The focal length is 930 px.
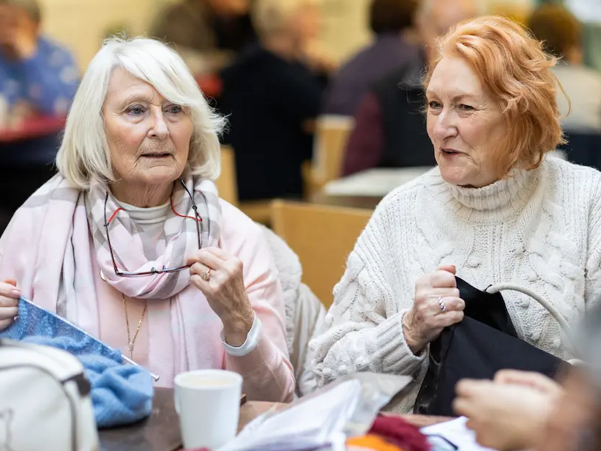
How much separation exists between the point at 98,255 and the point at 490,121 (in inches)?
38.0

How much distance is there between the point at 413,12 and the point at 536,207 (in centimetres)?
350

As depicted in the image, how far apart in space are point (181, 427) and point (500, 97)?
106cm

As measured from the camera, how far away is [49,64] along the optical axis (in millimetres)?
5550

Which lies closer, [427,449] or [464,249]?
[427,449]

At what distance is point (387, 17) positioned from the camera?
17.7 feet

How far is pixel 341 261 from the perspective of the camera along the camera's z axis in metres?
2.83

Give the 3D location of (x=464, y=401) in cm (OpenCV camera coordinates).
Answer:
(24, 26, 135)

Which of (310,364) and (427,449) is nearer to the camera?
(427,449)

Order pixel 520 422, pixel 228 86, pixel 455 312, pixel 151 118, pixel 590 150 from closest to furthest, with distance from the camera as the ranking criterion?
pixel 520 422 → pixel 455 312 → pixel 151 118 → pixel 590 150 → pixel 228 86

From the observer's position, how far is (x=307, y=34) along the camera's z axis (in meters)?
6.95

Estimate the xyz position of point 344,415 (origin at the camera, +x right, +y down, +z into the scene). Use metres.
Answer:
(0.07, 0.30, 1.47)

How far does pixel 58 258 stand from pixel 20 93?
356 cm

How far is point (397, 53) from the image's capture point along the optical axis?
5.28 metres

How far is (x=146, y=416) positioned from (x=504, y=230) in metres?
0.93

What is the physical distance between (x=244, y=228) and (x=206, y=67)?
4.85m

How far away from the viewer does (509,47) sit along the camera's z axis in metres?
2.11

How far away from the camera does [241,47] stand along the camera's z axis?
820 centimetres

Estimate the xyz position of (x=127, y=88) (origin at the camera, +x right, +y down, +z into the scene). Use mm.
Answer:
(-422, -334, 2276)

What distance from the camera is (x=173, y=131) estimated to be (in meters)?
2.29

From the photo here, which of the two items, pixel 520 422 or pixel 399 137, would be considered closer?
pixel 520 422

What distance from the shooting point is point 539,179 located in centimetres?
218

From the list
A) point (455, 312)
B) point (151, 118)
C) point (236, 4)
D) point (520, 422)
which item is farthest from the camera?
point (236, 4)
